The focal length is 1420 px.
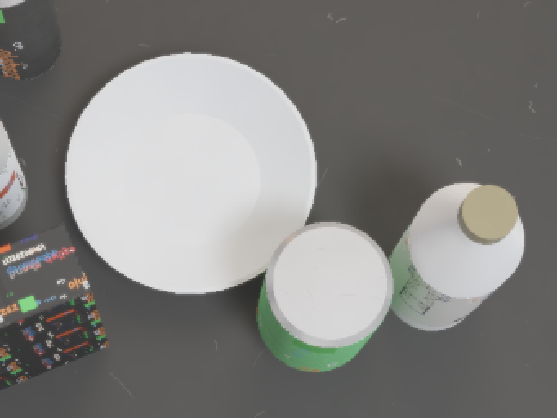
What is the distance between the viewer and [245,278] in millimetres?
901

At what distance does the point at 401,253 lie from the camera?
851 mm

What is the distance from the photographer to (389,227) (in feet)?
3.086

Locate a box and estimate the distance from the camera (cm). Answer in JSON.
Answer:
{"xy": [8, 312], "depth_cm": 72.8}

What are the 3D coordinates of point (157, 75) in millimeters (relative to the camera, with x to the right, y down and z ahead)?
(-80, -88, 936)

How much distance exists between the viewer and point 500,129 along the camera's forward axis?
0.963 metres

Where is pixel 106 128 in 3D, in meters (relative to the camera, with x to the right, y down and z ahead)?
(-0.112, -0.053, 0.930)

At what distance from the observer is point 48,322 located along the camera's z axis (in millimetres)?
762

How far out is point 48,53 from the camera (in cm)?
92.3

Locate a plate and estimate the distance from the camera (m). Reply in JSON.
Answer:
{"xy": [190, 172], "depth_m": 0.937}

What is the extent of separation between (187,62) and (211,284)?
0.494 ft

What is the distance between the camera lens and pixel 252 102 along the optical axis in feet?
3.086

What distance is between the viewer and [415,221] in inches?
31.72
